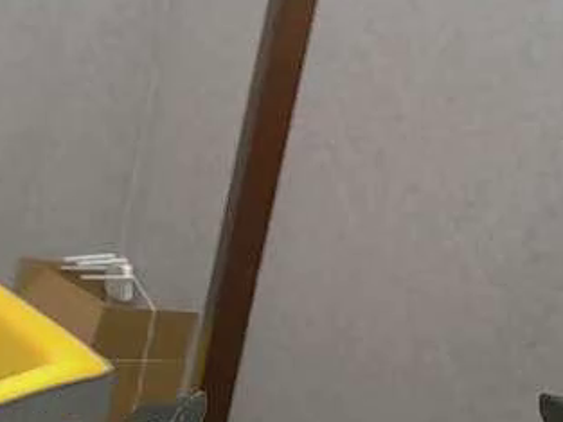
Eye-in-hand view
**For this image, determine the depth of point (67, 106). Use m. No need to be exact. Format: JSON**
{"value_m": 2.31}

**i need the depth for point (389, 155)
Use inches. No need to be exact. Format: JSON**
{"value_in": 65}

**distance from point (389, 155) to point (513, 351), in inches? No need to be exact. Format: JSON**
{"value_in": 22}

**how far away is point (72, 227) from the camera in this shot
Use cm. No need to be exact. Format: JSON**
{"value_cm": 238}

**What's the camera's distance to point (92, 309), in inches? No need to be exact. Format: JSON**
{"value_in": 79}

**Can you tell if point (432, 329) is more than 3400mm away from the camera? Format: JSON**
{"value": false}

